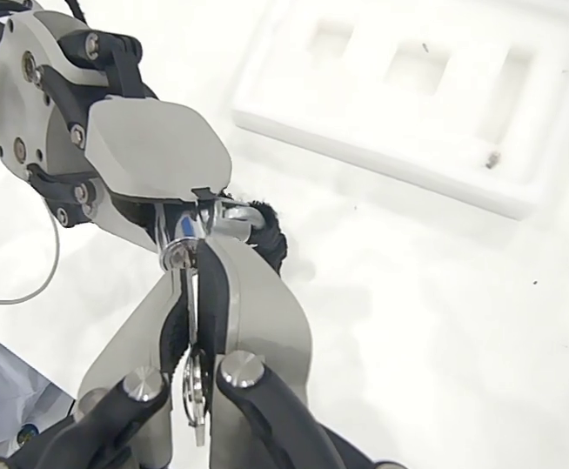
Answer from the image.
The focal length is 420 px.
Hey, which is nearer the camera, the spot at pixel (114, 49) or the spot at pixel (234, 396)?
The spot at pixel (234, 396).
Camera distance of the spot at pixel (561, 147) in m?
I'd estimate 0.411 m.
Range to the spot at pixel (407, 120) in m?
Estimated at 0.436 m.
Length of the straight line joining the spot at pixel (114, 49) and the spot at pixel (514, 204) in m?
0.367 m or so.
